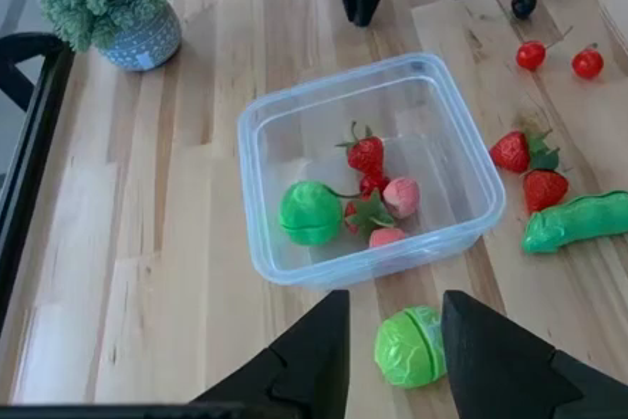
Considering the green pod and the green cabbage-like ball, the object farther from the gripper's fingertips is the green pod.
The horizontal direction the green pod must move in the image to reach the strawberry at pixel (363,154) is left.
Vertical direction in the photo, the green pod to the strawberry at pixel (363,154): up.
